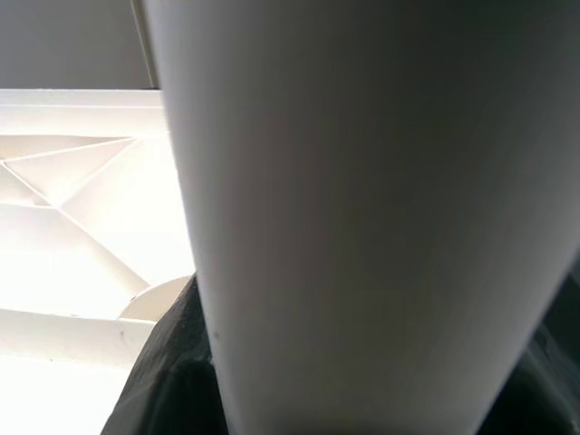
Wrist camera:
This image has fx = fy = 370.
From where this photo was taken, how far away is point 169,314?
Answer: roughly 0.070m
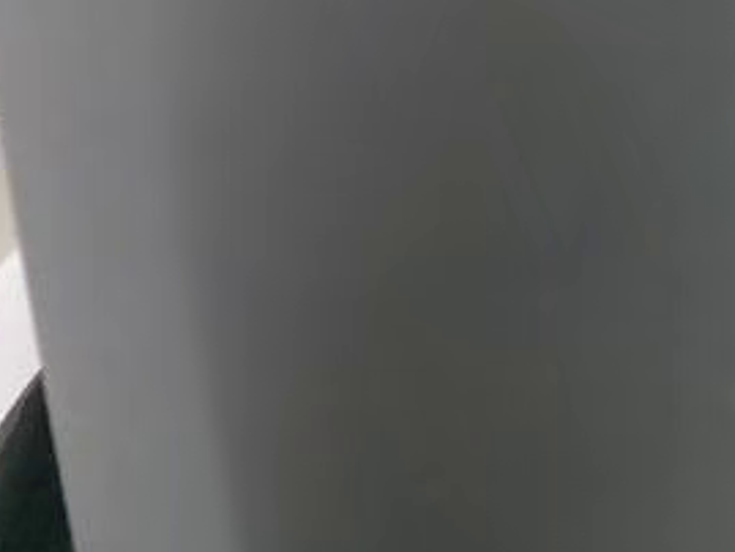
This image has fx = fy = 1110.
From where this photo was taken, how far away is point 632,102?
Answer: roughly 0.052m
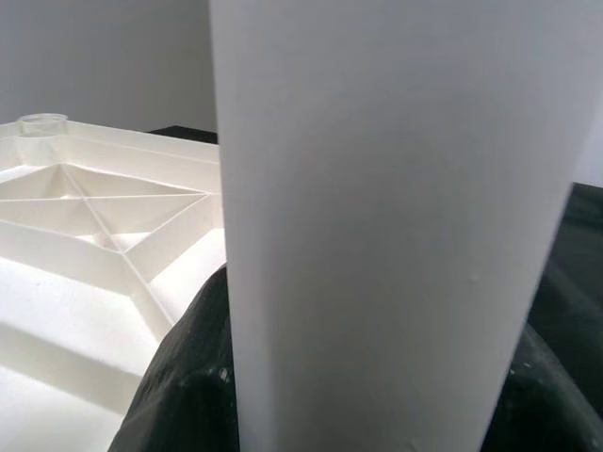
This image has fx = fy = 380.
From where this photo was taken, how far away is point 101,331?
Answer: roughly 0.213m
